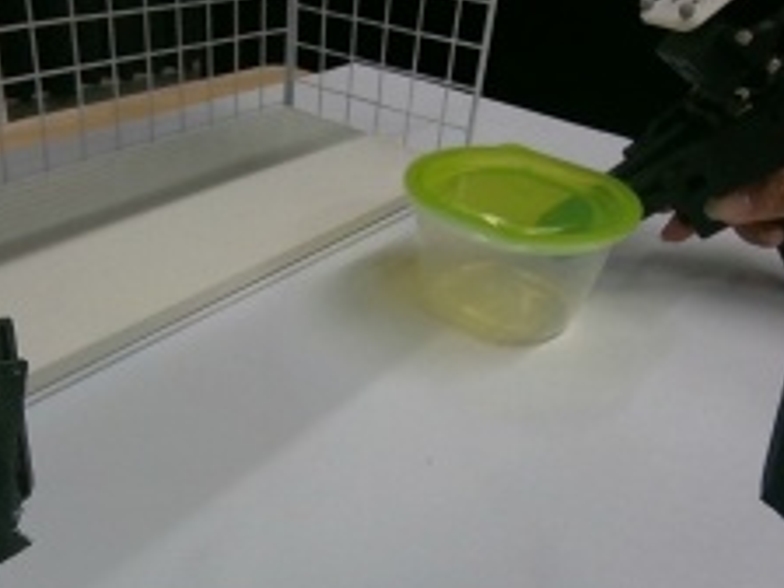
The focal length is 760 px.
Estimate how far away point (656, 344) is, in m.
0.360
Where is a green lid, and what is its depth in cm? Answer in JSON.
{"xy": [533, 201], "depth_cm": 39.0}
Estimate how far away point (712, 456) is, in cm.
29.4
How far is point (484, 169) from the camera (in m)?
0.391
